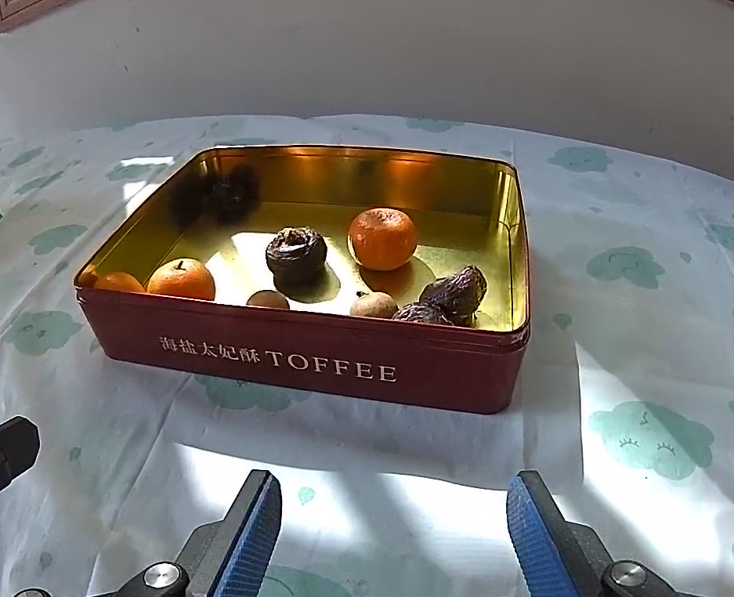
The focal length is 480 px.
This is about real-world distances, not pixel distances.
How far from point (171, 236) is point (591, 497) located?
0.312 meters

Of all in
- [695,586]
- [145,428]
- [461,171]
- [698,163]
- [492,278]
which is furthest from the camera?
[698,163]

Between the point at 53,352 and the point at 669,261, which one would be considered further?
the point at 669,261

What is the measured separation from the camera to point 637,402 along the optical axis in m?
0.216

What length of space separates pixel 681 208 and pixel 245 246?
0.381 metres

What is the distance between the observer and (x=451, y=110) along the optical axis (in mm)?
606

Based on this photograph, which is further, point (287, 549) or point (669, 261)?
point (669, 261)

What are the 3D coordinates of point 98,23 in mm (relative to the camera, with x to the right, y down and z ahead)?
(-453, -478, 627)

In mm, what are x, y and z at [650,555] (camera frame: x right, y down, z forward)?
(118, 103, 154)

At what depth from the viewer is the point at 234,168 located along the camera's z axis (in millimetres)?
363

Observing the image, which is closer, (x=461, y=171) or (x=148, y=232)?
(x=148, y=232)

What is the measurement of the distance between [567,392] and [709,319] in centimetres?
13.7

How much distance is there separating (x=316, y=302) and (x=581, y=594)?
23.3 centimetres

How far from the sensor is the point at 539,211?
1.180 feet

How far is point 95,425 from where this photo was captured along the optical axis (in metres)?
0.217

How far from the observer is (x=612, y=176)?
41.4 cm

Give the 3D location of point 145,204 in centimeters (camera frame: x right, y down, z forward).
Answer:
(-14.5, -6.5, 29.1)

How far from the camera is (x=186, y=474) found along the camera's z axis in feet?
0.645

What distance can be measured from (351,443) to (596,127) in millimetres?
553

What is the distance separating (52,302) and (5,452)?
0.212 metres

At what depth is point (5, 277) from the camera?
0.332 metres

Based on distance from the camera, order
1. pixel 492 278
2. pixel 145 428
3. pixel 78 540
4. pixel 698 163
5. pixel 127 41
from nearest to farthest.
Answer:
pixel 78 540 < pixel 145 428 < pixel 492 278 < pixel 698 163 < pixel 127 41

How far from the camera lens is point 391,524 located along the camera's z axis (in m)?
0.177
